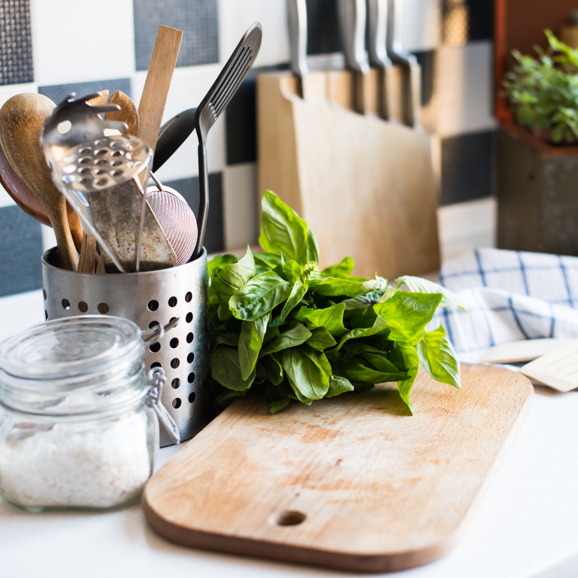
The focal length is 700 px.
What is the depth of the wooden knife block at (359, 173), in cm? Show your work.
Edge pixels: (372, 67), (371, 277)
Physical size ≈ 33.8 cm
Apparent size = √((372 - 371)² + (277 - 67)²) = 210 px
Distance from the camera = focal length × physical size / apparent size = 700 × 33.8 / 210 = 112.7 cm
